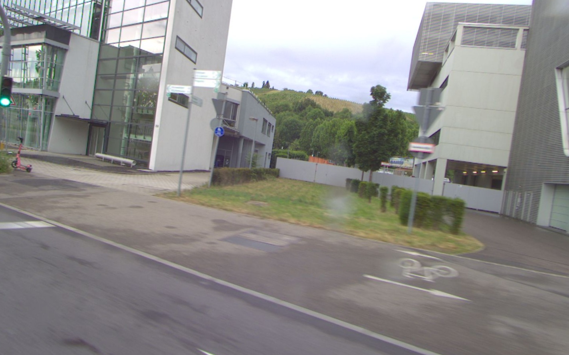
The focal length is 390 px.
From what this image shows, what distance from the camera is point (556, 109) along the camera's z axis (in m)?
29.2

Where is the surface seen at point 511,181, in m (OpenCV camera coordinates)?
(20.42, 0.30, 36.56)

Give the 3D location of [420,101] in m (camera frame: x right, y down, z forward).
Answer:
(3.59, -1.96, 10.61)

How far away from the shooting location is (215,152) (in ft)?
139

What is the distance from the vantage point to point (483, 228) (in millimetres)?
18663

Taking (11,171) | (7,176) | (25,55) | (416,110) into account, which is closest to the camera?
(416,110)

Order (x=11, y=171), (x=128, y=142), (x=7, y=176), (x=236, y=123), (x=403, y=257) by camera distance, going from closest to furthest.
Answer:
(x=403, y=257), (x=7, y=176), (x=11, y=171), (x=128, y=142), (x=236, y=123)

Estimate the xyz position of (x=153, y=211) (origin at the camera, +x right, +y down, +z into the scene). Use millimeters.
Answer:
(-3298, 813, 9739)

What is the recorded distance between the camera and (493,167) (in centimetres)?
4175

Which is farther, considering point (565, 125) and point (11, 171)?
point (565, 125)

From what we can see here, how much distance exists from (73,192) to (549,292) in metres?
11.5

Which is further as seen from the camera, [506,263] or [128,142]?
[128,142]

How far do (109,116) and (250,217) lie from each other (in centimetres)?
2636

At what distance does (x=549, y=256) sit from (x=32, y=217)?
13.6 metres

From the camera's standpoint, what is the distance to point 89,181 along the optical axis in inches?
566

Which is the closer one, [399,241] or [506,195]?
[399,241]

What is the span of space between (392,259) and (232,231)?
3.33 meters

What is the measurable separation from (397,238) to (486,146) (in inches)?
1294

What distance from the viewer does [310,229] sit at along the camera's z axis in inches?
374

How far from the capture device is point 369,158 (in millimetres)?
32001

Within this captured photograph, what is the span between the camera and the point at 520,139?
35.7 meters

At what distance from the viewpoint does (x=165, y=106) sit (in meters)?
25.8

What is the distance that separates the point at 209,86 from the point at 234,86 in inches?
1253
